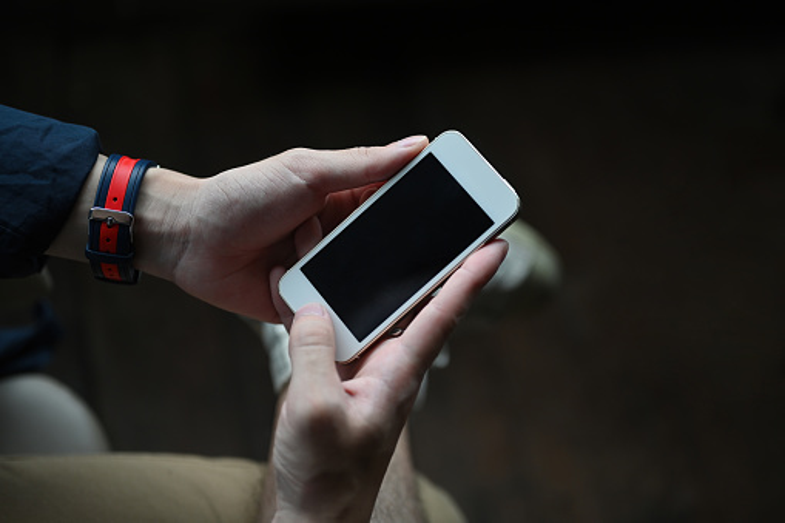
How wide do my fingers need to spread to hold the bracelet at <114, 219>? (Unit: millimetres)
25 mm
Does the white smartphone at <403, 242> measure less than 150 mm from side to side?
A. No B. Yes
B
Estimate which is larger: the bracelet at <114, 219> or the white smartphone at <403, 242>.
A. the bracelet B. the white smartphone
B
